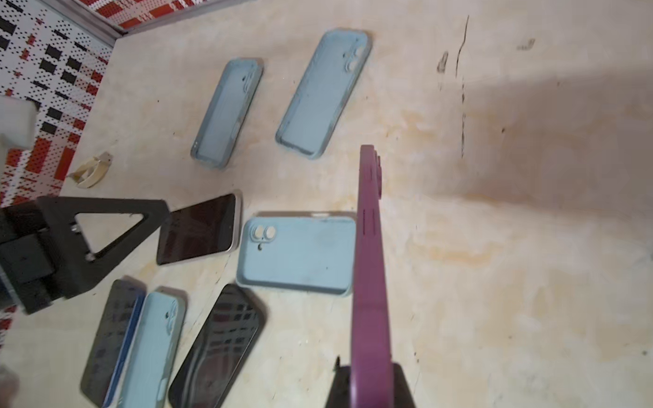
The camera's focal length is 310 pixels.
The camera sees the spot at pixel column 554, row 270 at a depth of 21 cm.
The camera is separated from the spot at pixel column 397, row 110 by 32 cm.
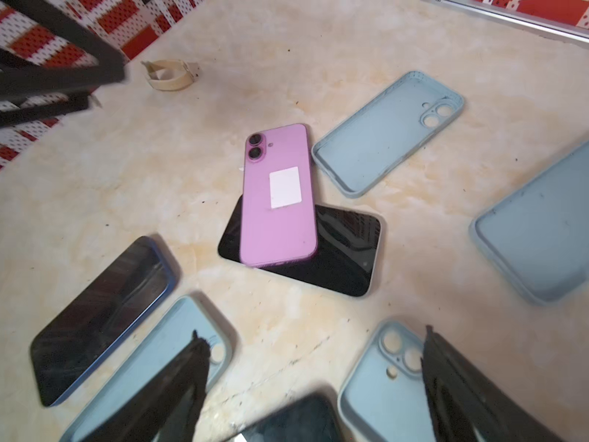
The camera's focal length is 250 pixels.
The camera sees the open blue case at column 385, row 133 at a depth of 25 cm.
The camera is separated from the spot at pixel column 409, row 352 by 18 cm.
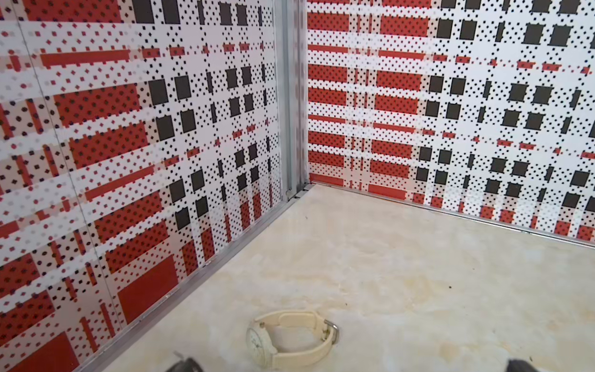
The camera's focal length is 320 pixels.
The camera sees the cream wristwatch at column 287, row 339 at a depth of 28 cm.
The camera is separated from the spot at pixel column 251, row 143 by 50 cm.
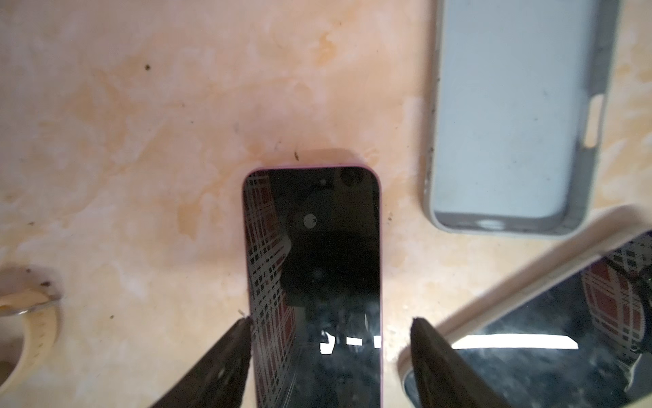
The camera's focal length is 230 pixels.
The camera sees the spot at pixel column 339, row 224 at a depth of 12 cm.
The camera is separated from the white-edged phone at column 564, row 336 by 11 cm.
